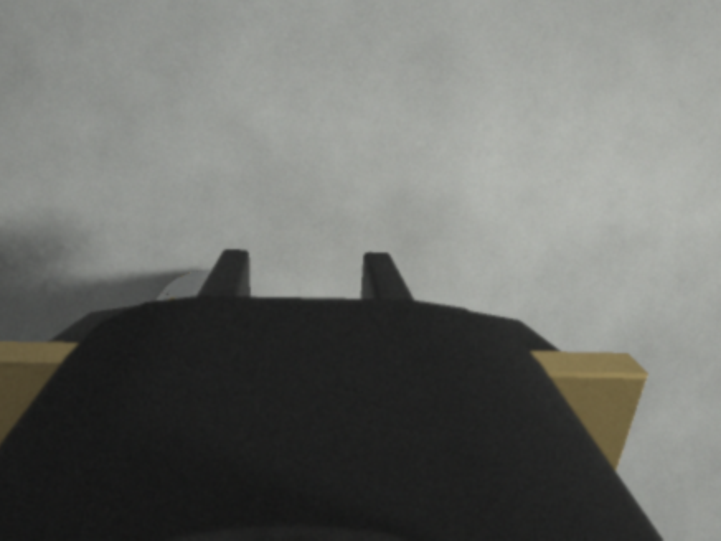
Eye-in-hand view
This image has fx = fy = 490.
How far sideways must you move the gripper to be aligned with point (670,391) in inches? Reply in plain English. The TCP must translate sideways to align with point (670,391), by 7.8 inches to the right.
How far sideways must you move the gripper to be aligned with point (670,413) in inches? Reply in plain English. The TCP must translate sideways to align with point (670,413), by 7.8 inches to the right.
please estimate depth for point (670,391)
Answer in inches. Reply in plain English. From the look of it, point (670,391) is 10.5 inches from the camera.
